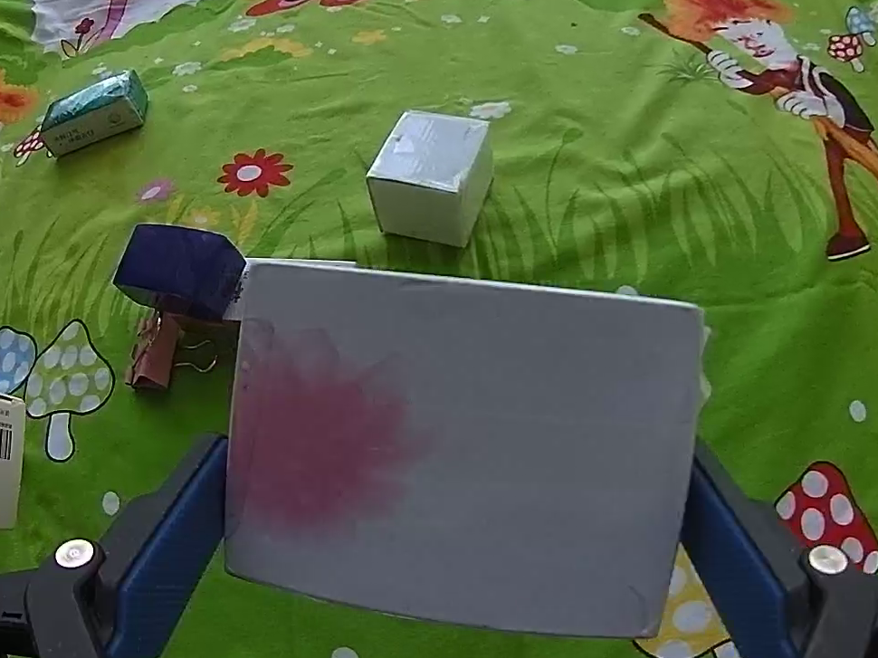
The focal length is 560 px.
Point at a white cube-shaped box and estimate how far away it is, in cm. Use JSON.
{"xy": [431, 174], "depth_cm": 21.6}
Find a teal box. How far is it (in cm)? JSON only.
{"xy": [109, 108], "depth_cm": 27.9}
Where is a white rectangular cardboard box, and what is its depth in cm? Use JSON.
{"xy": [461, 451], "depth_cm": 9.4}
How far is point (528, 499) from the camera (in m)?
0.091
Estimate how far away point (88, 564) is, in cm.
6.5
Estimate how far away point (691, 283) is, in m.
0.228
